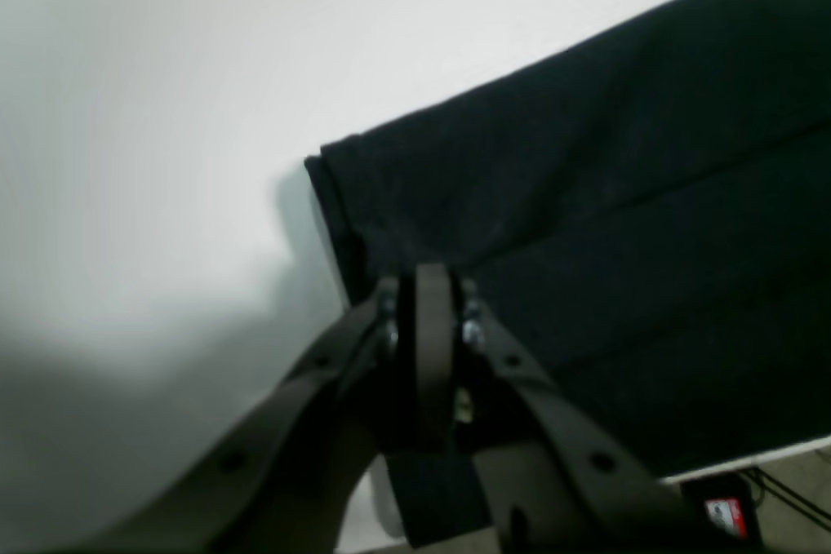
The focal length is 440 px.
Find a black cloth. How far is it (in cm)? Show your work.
Position in the image: (670, 188)
Edges: (606, 32), (718, 461)
Size in the image = sqrt((718 - 606)^2 + (461 - 32)^2) = 443 px
True size: about 18.4 cm
Depth = focal length * true size / size in the image = 440 * 18.4 / 443 = 18.3 cm
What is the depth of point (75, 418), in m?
0.23
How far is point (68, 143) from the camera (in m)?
0.23
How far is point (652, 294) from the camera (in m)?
0.18
